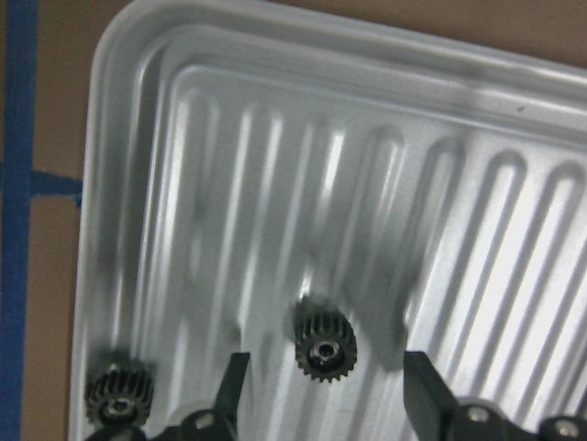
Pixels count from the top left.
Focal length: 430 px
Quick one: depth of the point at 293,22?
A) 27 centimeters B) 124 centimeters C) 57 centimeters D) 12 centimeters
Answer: D
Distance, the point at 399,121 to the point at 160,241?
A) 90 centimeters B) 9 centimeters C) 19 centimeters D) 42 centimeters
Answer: B
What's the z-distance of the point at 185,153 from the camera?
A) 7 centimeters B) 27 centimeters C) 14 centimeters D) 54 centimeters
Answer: C
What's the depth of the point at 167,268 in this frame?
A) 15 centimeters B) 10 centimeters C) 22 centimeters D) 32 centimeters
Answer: A
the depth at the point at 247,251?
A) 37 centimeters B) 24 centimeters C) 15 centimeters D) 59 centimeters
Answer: C
